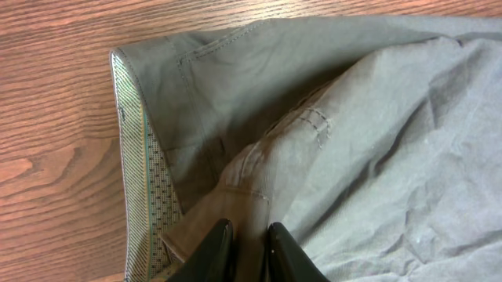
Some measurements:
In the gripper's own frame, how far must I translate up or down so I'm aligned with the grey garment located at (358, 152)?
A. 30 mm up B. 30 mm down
B
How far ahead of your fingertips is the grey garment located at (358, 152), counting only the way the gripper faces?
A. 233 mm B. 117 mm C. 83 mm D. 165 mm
B
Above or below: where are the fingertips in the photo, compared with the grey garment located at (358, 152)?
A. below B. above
A
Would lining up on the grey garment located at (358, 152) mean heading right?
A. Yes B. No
A
